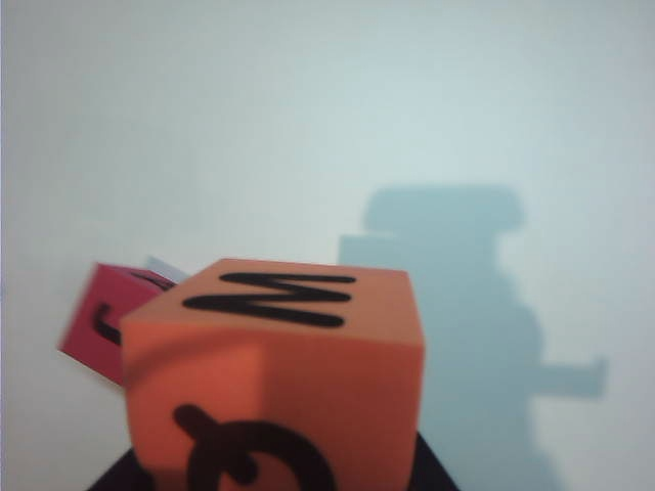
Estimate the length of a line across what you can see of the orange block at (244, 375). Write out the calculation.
Actual size: about 5.0 cm
Endpoints: (124, 375), (421, 375)
Apparent size = 421 - 124 = 297 px
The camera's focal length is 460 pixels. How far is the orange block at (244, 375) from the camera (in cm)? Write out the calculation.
Depth = focal length * actual size / apparent size = 460 * 5.0 / 297 = 7.7 cm
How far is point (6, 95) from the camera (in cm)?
32.6
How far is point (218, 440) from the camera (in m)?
0.080
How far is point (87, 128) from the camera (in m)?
0.313
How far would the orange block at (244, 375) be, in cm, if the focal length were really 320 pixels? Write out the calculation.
Depth = focal length * actual size / apparent size = 320 * 5.0 / 297 = 5.4 cm
